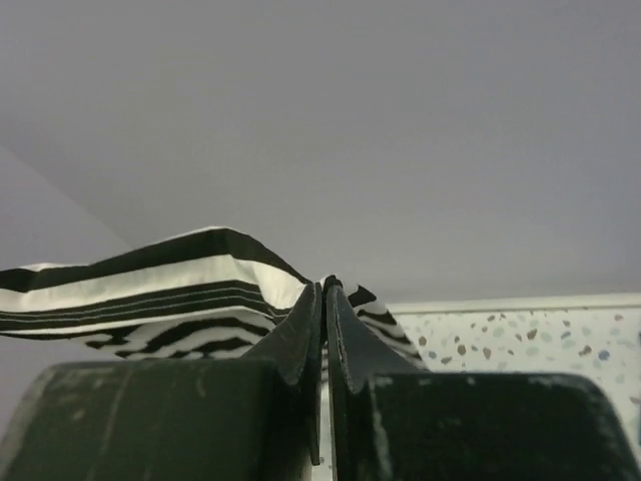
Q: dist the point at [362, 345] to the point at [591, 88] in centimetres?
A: Approx. 41.7 cm
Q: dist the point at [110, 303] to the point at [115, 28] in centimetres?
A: Approx. 36.3 cm
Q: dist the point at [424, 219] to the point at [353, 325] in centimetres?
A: Approx. 50.0 cm
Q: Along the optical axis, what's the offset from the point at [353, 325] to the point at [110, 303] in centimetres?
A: Approx. 15.5 cm
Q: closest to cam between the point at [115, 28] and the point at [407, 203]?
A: The point at [115, 28]
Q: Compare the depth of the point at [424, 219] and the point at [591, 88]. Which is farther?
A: The point at [424, 219]
